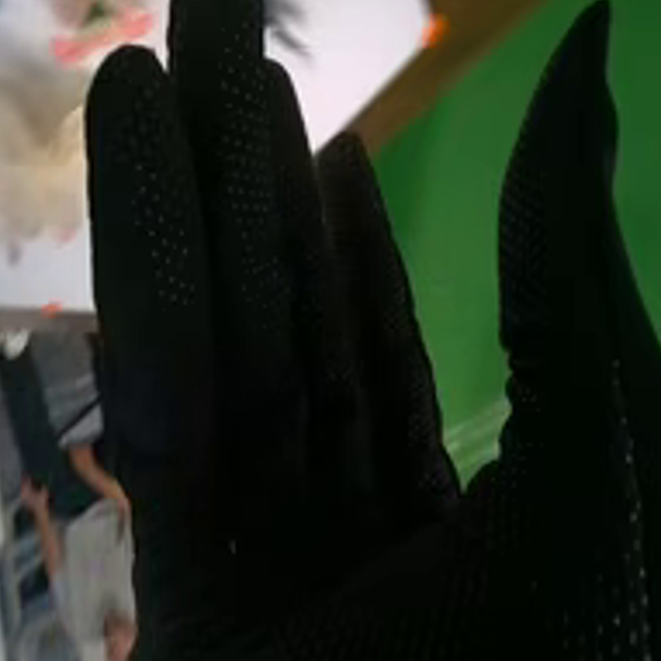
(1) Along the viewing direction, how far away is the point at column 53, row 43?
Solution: 16.3cm.
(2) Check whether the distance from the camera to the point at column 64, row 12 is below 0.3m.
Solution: Yes.
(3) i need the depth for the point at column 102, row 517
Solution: 228.6cm.
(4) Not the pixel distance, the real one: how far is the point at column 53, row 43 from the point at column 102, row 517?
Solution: 254.8cm.
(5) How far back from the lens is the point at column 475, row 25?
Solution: 29.2cm.
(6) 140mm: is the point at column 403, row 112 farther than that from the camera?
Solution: Yes.
